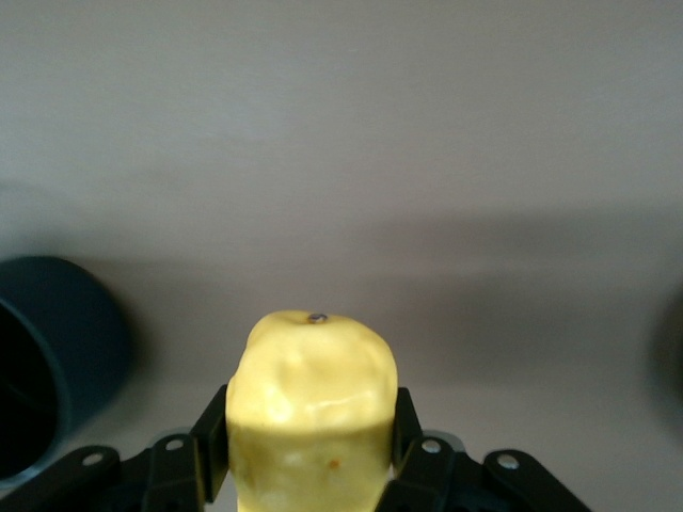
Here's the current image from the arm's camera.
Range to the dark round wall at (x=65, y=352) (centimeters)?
I'd say 29.7 cm.

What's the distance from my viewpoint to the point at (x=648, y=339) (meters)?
Depth: 0.307 m.

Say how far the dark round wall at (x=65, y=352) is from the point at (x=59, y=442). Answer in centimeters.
That's roughly 6.7 cm.

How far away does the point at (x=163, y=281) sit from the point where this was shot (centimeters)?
That's 35.3 cm.

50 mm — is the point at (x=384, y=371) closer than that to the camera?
no

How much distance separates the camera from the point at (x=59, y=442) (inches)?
About 11.8 in.

